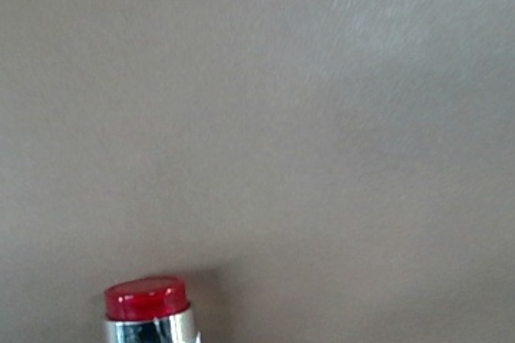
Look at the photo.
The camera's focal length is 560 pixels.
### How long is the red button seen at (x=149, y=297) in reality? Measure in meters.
Probably 0.023 meters.

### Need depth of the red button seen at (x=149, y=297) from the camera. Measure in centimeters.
Close to 15.3 centimeters.

